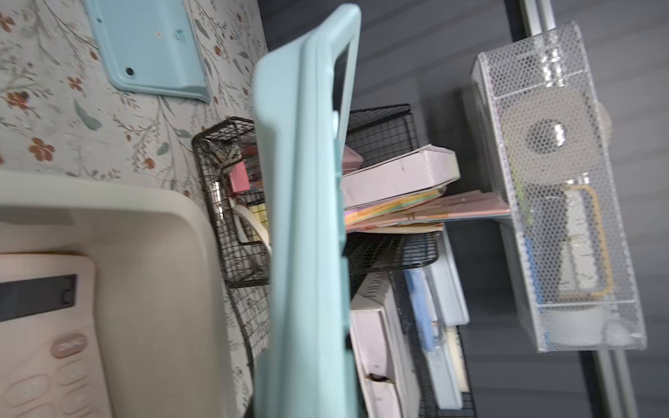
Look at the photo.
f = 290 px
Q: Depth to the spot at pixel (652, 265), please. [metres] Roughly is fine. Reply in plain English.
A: The spot at pixel (652, 265) lies at roughly 0.50 metres from the camera.
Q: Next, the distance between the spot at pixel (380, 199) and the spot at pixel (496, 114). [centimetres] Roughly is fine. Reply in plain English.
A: A straight line from the spot at pixel (380, 199) to the spot at pixel (496, 114) would be 21 centimetres long.
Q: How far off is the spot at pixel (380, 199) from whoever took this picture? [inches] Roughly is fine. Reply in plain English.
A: From the lens, the spot at pixel (380, 199) is about 14 inches away.
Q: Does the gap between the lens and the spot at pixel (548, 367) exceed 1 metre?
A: No
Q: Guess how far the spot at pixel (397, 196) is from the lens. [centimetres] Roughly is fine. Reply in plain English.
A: Measured from the camera, the spot at pixel (397, 196) is 35 centimetres away.
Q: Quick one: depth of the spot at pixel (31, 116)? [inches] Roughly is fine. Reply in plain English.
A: In camera coordinates, the spot at pixel (31, 116) has a depth of 8 inches.
